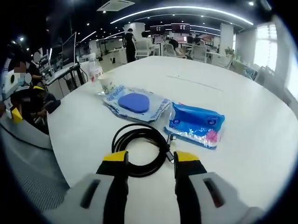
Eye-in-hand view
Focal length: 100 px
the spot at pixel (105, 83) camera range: 0.312 metres
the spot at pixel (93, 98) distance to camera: 0.360 metres
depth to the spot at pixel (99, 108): 0.301 metres
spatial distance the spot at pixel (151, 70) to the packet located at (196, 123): 0.464 metres
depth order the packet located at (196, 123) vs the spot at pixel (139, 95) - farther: The spot at pixel (139, 95)
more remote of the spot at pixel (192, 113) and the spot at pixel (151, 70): The spot at pixel (151, 70)
